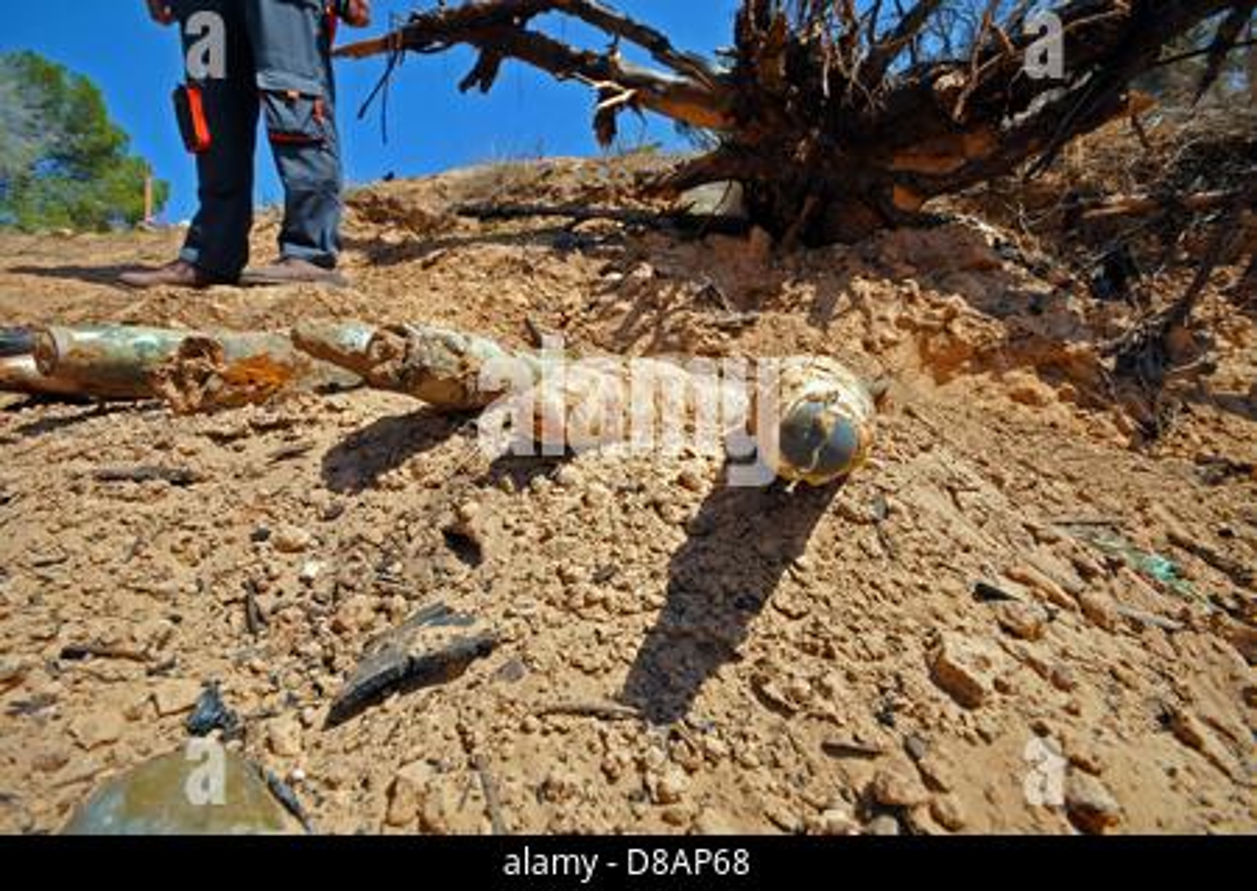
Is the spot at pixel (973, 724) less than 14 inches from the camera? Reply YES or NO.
NO
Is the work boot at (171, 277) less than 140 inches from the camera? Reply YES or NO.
YES
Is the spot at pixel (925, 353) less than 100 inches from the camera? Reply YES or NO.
YES
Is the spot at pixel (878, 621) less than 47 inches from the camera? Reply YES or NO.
YES
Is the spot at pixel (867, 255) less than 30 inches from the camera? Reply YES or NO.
NO
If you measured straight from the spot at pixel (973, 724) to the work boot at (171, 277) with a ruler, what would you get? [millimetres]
1924 millimetres
